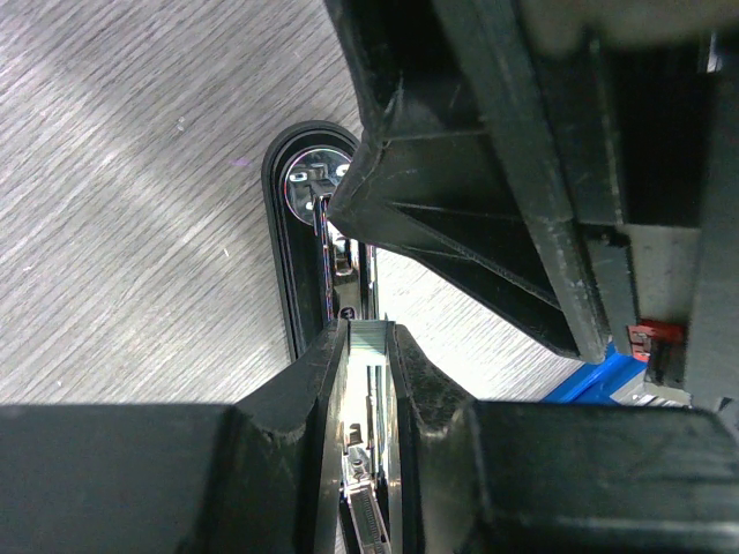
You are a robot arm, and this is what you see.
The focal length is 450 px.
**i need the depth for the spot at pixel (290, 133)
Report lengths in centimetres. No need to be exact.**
16 cm

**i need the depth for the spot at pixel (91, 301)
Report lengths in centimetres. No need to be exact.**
16 cm

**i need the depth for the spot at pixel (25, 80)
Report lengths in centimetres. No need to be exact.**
14 cm

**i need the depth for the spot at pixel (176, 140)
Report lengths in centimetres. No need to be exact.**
16 cm

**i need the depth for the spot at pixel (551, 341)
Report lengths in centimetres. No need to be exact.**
9 cm

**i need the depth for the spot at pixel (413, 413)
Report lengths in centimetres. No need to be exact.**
7 cm

